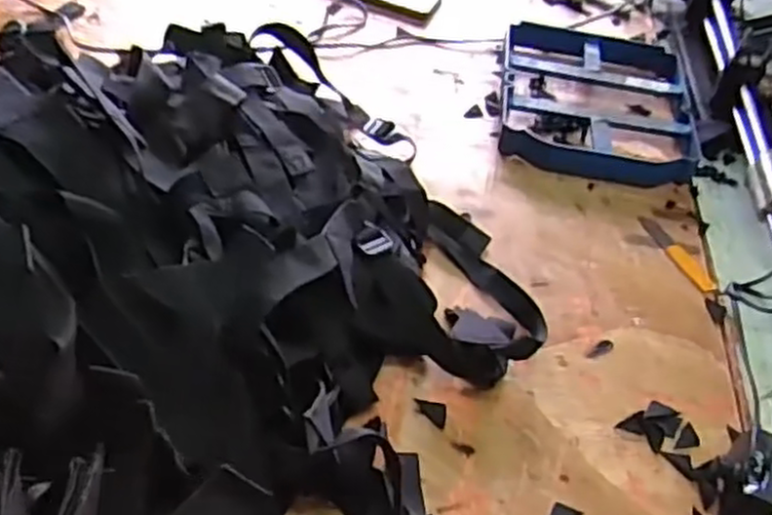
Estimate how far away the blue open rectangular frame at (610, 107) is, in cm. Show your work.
Endpoints: (497, 137), (698, 137)
Physical size ≈ 23.2 cm
Apparent size = 698 - 497 = 201 px
Focal length ≈ 750 px
Depth = focal length × physical size / apparent size = 750 × 23.2 / 201 = 86.6 cm
